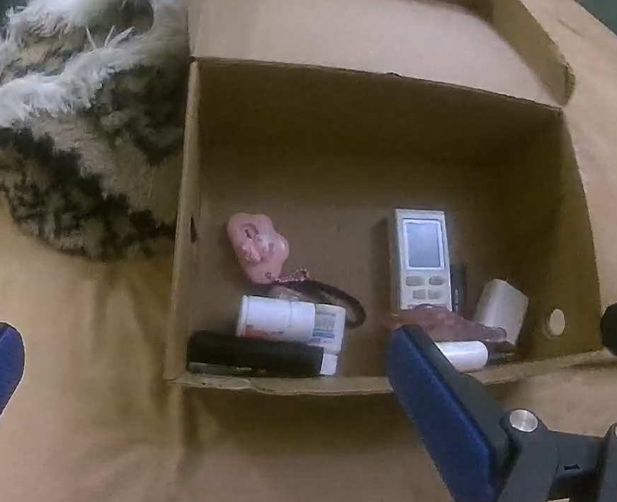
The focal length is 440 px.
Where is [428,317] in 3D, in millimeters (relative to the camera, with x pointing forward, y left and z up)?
(306, -88, -48)

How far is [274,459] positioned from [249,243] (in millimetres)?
145

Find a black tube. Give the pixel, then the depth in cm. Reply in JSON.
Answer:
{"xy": [253, 354], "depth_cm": 26.8}

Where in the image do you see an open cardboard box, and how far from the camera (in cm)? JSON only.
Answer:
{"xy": [358, 114], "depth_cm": 29.3}

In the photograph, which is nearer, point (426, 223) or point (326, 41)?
point (326, 41)

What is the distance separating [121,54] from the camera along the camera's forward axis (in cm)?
27.0

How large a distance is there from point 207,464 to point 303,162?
0.23 m

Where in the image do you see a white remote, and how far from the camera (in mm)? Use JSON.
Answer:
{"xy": [420, 259], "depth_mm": 317}

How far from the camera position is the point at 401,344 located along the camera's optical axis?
0.367 ft

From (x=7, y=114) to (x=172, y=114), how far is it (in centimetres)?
12.8

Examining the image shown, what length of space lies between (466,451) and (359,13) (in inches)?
12.65

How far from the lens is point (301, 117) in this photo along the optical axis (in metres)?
0.29

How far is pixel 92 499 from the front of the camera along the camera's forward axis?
0.21 m

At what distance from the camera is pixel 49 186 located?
278 mm

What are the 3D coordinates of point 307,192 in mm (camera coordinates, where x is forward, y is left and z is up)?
(334, 1, 44)

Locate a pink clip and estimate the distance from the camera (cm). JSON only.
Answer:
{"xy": [258, 237], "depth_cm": 29.7}

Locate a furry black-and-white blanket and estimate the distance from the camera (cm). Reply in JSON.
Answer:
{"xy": [69, 114], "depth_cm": 26.9}

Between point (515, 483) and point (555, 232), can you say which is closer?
point (515, 483)

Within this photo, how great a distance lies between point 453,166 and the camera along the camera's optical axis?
0.37 m

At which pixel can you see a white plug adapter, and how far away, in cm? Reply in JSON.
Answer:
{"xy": [501, 305], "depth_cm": 31.7}

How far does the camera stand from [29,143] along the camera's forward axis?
252mm

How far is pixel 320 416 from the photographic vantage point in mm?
274

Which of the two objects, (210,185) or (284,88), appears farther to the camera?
(210,185)
